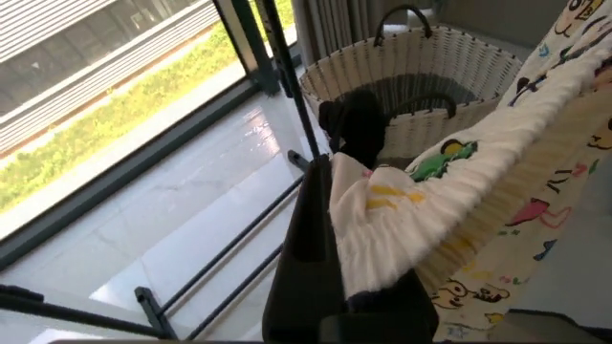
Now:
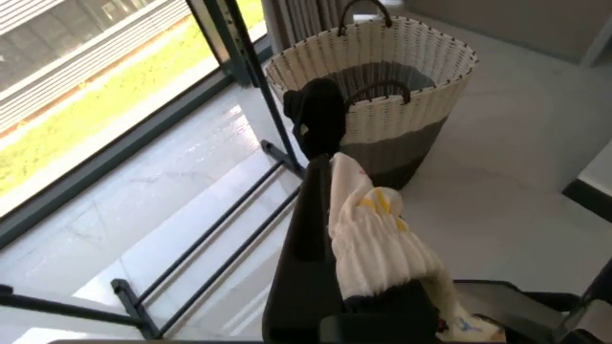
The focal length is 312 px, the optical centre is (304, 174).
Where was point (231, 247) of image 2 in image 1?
[256, 258]
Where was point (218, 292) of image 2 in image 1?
[243, 306]
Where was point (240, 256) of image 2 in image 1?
[265, 269]
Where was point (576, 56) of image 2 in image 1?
out of view
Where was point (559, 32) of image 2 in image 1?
out of view
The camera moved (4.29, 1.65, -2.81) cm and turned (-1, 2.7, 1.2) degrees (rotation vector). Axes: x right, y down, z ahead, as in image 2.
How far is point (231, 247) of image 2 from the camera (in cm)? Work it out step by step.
Match in image 1: (256, 258)
Lens distortion: small
With the camera's turn undone = (256, 258) rotated by (1, -2.7, -1.2) degrees = (243, 254)
Disparity in x = 243 - 231 = 12 px
Pixels from centre = 243 - 304 = -61 px
Depth = (focal length × move right - pixels from centre × move ahead) / disparity = (312 × 4.29 - (-61) × (-2.81)) / 12 = (1338.48 - 171.41) / 12 = 1167.07 / 12 = 97.3 cm
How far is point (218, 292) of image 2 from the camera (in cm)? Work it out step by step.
Match in image 1: (243, 306)
Lens distortion: small
With the camera's turn undone = (243, 306) rotated by (1, -2.7, -1.2) degrees = (231, 302)
Disparity in x = 231 - 218 = 13 px
Pixels from centre = 231 - 304 = -73 px
Depth = (focal length × move right - pixels from centre × move ahead) / disparity = (312 × 4.29 - (-73) × (-2.81)) / 13 = (1338.48 - 205.13) / 13 = 1133.35 / 13 = 87.2 cm
